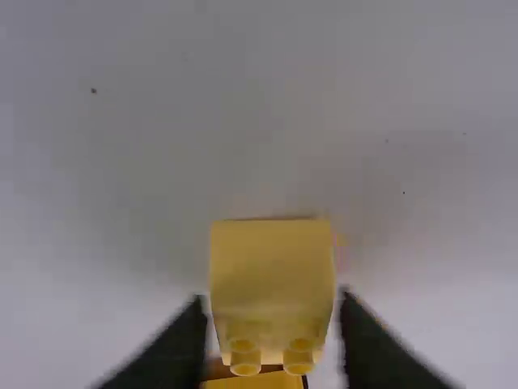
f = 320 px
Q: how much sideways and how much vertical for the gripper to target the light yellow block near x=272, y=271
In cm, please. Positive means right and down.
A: [0.1, -2.0]
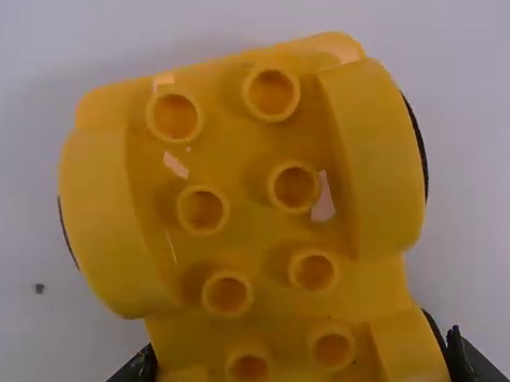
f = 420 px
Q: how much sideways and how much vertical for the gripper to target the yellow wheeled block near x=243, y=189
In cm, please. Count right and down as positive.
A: [-0.7, -4.7]
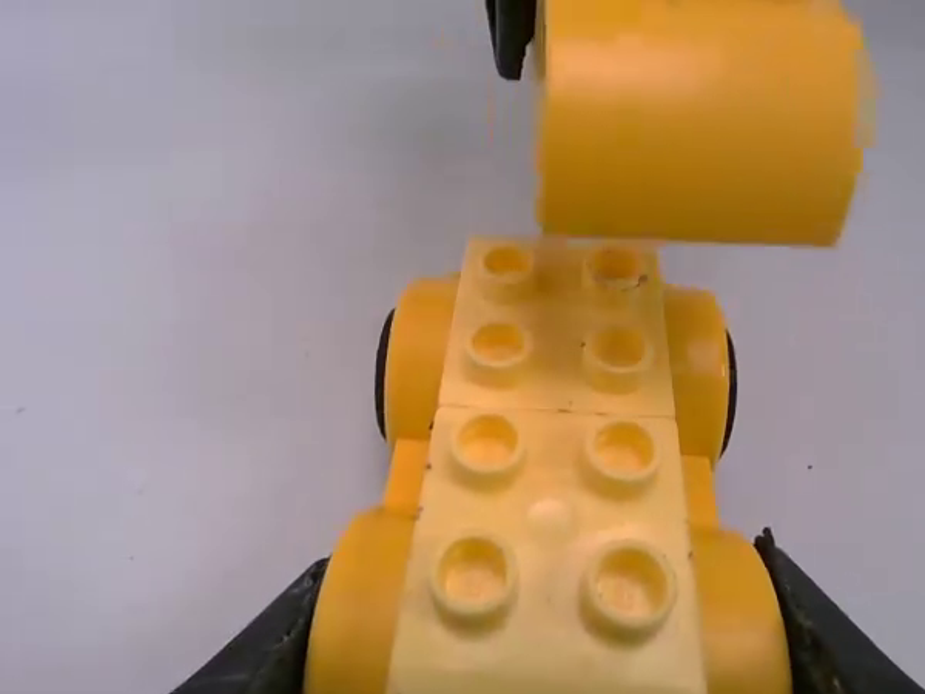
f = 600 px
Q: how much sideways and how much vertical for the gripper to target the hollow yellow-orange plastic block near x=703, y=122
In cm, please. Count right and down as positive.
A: [2.0, -6.9]
